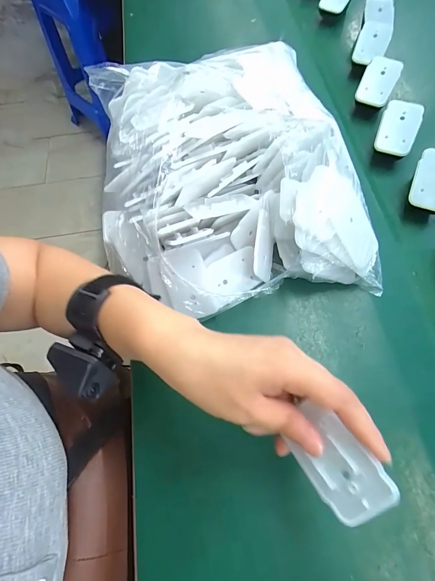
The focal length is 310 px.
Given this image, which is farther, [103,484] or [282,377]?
[103,484]

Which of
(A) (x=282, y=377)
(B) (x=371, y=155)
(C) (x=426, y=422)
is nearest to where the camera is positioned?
(A) (x=282, y=377)

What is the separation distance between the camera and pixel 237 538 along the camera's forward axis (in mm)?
261

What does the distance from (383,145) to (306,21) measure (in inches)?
12.54

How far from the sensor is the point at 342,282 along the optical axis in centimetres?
31.4

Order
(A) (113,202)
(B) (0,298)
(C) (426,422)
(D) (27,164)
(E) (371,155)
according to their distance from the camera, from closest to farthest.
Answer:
(B) (0,298) → (C) (426,422) → (A) (113,202) → (E) (371,155) → (D) (27,164)

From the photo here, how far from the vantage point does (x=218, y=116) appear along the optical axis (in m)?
0.307

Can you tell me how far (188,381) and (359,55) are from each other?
49.9 cm

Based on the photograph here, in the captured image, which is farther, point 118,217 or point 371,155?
point 371,155

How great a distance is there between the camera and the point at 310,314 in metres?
0.315

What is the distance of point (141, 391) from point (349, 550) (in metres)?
0.209

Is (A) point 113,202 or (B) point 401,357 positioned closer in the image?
(B) point 401,357

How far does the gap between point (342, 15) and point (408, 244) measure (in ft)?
1.366

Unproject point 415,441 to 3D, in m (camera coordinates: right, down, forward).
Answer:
(0.170, 0.129, 0.267)

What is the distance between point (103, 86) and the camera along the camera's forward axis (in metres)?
0.390

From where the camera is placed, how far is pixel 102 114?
1224 mm

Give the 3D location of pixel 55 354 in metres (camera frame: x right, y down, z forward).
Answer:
(-0.137, 0.054, 0.263)

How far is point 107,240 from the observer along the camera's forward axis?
0.346m

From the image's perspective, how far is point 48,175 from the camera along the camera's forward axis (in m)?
1.349

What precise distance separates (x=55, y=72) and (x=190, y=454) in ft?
5.433

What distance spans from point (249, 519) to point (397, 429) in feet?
0.489

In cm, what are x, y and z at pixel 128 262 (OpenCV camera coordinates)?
(-10.2, -3.2, 35.4)

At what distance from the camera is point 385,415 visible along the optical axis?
0.276 metres
